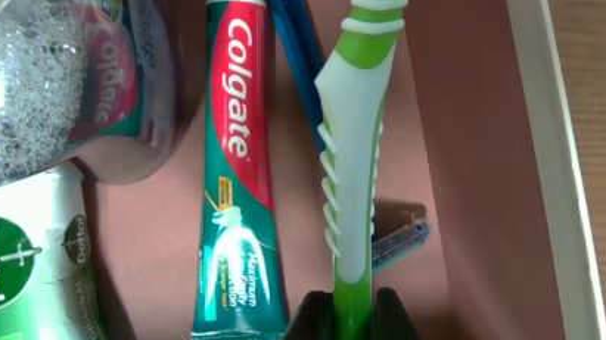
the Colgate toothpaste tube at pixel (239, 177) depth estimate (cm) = 16.6
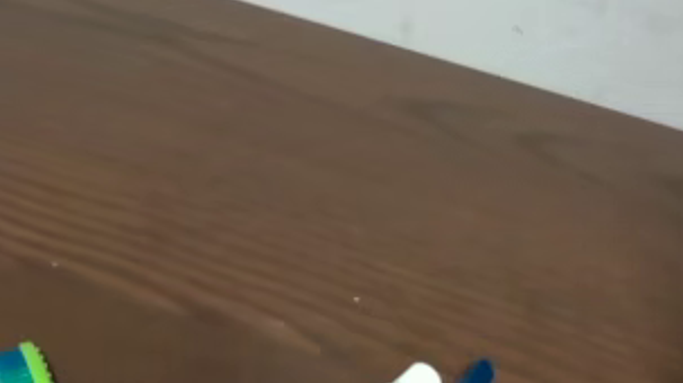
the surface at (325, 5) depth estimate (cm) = 61.7
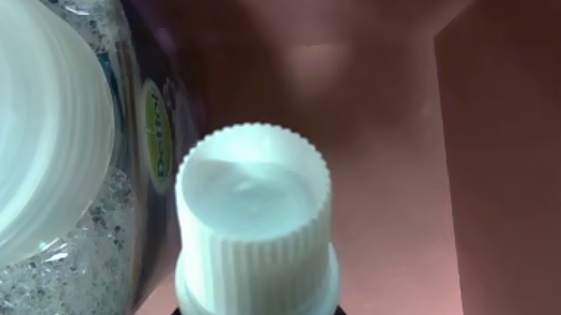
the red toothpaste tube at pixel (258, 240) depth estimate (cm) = 5.9
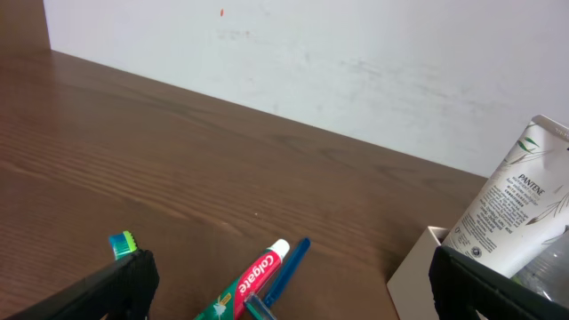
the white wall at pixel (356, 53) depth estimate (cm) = 54.2
